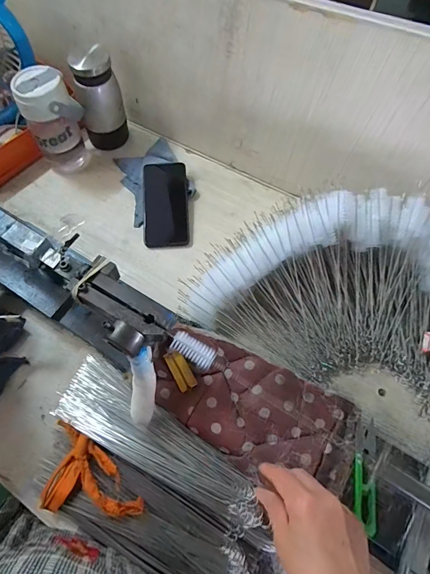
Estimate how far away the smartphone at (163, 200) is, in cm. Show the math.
Edges: (163, 163), (167, 248)
Real size across the view ≈ 14.8 cm
Size in the image = √((167 − 163)² + (248 − 163)²) = 85 px
Focal length ≈ 330 px
Depth = focal length × real size ÷ size in the image = 330 × 14.8 ÷ 85 = 57.5 cm
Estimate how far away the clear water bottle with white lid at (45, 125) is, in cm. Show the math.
Edges: (27, 67), (82, 168)
Real size across the view ≈ 19.8 cm
Size in the image = √((82 − 27)² + (168 − 67)²) = 115 px
Depth = focal length × real size ÷ size in the image = 330 × 19.8 ÷ 115 = 56.8 cm
